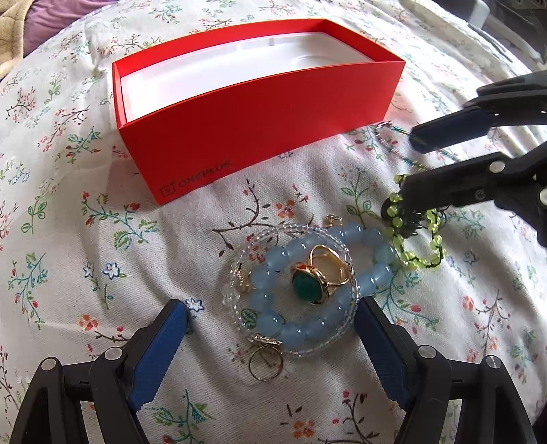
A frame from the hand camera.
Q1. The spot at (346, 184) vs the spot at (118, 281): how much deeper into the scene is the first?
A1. 0.038 metres.

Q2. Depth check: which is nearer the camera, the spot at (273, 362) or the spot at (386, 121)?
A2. The spot at (273, 362).

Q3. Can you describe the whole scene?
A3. An open red box with a white interior sits on a pale cloth printed with small flowers. In front of it lies a pile of jewelry, including light blue and clear beaded bracelets and a gold-colored ring with a green stone, with green beads off to the right. Black gripper fingers with dark blue pads reach in from the bottom, and another black gripper reaches in from the right.

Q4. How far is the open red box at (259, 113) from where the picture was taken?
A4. 0.114 metres.

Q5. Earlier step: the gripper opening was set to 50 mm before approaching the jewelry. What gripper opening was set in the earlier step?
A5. The gripper opening was set to 50 mm.

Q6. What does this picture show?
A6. It shows black grippers around beaded bracelets and rings on a floral cloth, next to an open red box.

